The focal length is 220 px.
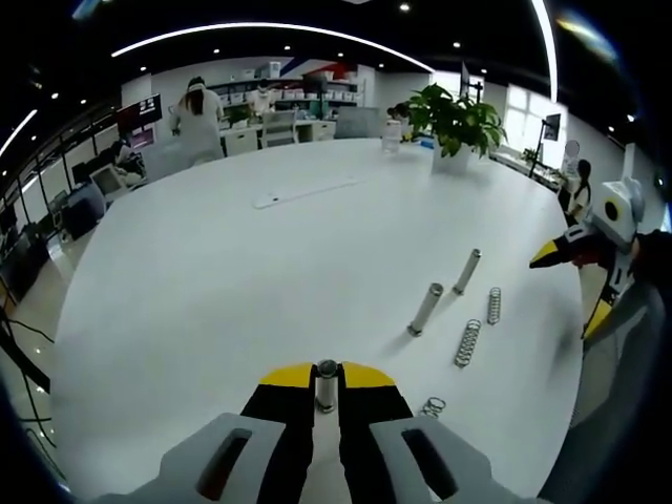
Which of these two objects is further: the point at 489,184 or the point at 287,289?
the point at 489,184

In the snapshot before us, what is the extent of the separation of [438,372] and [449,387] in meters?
0.02

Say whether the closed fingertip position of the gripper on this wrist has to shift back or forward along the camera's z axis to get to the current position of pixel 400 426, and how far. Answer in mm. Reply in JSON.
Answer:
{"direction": "back", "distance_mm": 63}

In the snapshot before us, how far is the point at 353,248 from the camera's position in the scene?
295 millimetres

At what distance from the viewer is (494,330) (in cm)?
18.6

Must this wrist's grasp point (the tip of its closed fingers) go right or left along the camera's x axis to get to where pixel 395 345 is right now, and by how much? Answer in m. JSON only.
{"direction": "right", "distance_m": 0.053}

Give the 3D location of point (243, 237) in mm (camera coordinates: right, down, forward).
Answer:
(-133, -34, 314)

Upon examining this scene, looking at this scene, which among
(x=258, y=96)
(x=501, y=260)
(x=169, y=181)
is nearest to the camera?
(x=501, y=260)

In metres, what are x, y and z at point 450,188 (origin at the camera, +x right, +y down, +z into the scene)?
(0.332, -0.200, 0.530)

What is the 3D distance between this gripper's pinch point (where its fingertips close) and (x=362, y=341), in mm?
77

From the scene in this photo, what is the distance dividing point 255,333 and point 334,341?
0.07 metres

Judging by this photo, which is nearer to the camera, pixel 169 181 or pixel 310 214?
pixel 310 214

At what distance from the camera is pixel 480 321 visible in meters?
0.19

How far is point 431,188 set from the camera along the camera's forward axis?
0.51 metres

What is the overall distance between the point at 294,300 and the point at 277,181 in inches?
15.20

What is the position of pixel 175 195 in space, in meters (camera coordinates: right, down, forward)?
(-0.427, -0.178, 0.482)

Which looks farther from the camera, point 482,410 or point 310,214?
point 310,214

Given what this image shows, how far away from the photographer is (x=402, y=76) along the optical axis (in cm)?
452.3

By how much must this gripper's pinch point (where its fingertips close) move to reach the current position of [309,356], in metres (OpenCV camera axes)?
(-0.022, 0.023, 0.059)

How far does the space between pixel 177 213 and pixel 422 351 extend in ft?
1.66

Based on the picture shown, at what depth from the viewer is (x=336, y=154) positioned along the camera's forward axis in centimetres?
75.9

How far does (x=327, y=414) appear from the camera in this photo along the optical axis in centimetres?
13.5

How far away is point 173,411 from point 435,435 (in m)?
0.19

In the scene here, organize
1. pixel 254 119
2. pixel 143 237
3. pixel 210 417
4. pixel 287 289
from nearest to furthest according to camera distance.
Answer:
pixel 210 417 < pixel 287 289 < pixel 143 237 < pixel 254 119

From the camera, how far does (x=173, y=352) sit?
0.16 meters

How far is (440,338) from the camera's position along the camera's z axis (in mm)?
186

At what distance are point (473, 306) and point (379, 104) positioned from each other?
7.21m
